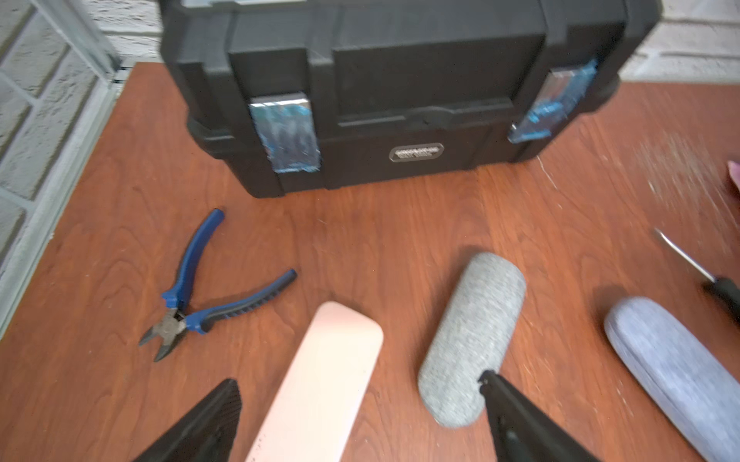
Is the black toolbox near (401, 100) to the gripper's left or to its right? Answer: right
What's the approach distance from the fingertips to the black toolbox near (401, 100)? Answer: 0.187 meters
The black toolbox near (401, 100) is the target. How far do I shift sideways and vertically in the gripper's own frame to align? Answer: right by 0.030 meters and up by 0.083 meters
